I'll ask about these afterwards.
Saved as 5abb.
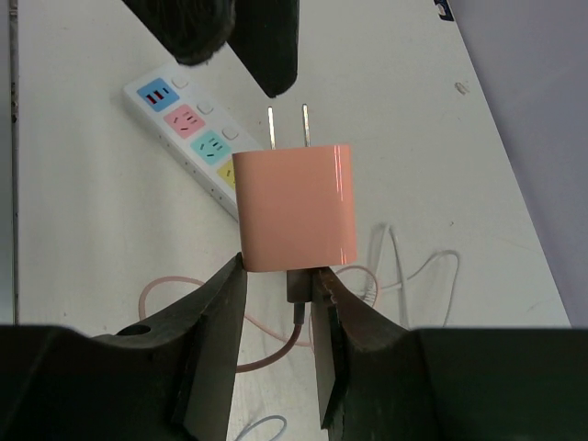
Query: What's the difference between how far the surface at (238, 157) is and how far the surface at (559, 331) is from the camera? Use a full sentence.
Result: How much farther the surface at (238, 157) is than the surface at (559, 331) from the camera: 0.085 m.
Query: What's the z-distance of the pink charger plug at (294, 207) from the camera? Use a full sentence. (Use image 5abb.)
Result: The range from the camera to the pink charger plug at (294, 207) is 0.121 m.
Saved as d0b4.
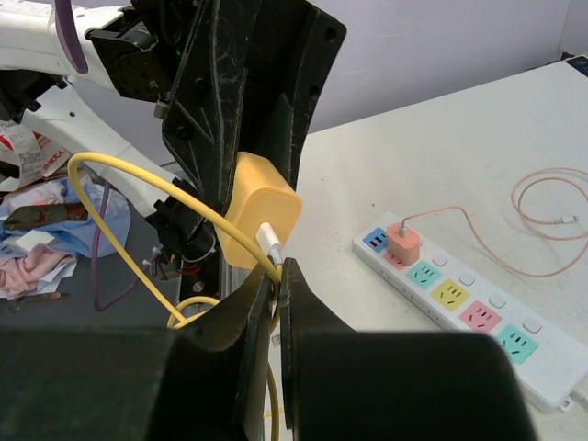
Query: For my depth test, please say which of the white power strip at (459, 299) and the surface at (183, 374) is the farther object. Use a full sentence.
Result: Comparing the surface at (183, 374) and the white power strip at (459, 299), the more distant object is the white power strip at (459, 299).
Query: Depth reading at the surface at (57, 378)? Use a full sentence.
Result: The z-distance from the camera to the surface at (57, 378) is 0.031 m.
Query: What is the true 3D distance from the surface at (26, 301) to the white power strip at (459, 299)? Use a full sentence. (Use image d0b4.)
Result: The surface at (26, 301) and the white power strip at (459, 299) are 0.769 m apart.
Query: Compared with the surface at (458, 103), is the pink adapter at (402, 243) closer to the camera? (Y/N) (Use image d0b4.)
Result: Y
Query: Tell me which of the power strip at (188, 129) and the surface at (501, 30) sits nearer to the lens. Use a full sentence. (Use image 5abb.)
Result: Weighing the power strip at (188, 129) against the surface at (501, 30) for camera distance, the nearer is the power strip at (188, 129).
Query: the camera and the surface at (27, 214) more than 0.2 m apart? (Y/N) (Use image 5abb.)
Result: Y
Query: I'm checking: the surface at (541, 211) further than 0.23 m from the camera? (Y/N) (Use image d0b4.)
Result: Y
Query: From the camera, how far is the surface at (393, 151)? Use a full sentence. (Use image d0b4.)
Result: Seen from the camera, the surface at (393, 151) lies at a depth of 0.684 m.
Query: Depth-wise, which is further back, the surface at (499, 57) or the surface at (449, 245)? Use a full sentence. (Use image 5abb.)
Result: Of the surface at (499, 57) and the surface at (449, 245), the one farther from the camera is the surface at (499, 57).
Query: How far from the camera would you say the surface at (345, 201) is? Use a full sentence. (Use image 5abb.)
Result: Measured from the camera, the surface at (345, 201) is 0.123 m away.
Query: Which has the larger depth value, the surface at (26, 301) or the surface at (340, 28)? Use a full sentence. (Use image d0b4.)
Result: Of the surface at (26, 301) and the surface at (340, 28), the one with the larger depth is the surface at (26, 301).
